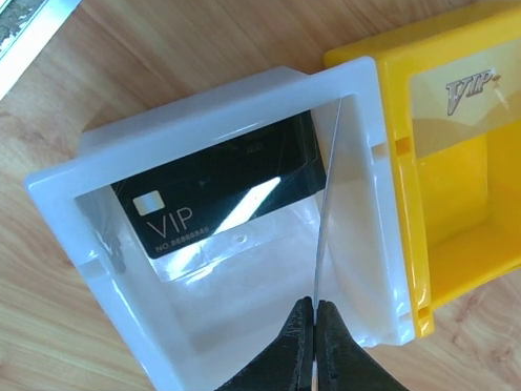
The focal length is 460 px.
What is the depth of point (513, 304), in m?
0.391
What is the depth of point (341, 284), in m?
0.285
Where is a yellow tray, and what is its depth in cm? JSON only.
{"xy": [403, 197], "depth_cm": 18.9}
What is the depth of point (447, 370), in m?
0.397
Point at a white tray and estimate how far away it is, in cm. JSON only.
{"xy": [102, 273], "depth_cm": 15.4}
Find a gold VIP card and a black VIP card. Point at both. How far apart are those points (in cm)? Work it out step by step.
Gold VIP card: at (469, 90), depth: about 22.5 cm
Black VIP card: at (216, 196), depth: about 20.4 cm
Gap in the image plane: about 13.2 cm
Depth gap = 22.5 - 20.4 = 2.1 cm
Straight-line distance = sqrt(gap in the image plane^2 + depth gap^2) = sqrt(13.2^2 + 2.1^2) = 13.4 cm
